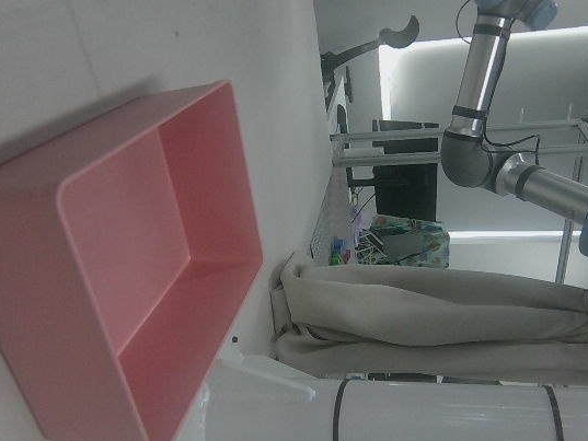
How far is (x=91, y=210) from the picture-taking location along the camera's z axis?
48.7cm

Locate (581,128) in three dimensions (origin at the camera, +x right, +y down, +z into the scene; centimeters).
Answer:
(103.6, -33.1, 179.0)

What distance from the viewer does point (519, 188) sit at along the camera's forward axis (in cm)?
121.2

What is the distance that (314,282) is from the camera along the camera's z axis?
1.00 meters

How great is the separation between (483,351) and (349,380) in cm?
41.2

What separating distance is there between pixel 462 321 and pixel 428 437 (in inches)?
16.15

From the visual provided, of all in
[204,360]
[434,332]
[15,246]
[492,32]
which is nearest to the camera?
[15,246]

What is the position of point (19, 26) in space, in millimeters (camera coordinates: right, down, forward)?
(-215, -151, 406)

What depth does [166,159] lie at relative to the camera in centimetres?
62.4

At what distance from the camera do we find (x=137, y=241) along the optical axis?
22.07 inches

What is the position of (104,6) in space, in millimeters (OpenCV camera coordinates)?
(-189, -214, 518)

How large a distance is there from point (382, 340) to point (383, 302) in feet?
0.25

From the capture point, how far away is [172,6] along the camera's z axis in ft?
2.17

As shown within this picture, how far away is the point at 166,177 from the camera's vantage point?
62.7 cm

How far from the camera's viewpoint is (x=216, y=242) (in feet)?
2.18

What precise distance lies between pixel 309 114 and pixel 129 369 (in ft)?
3.53

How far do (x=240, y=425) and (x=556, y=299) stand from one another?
71.2 cm

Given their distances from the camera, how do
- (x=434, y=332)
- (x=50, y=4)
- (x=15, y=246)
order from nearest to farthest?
(x=15, y=246) → (x=50, y=4) → (x=434, y=332)

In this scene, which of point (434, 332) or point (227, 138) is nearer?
point (227, 138)

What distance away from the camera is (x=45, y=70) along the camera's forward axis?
434 mm

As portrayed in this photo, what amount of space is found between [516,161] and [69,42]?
1.07 metres

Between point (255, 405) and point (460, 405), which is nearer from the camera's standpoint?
point (460, 405)
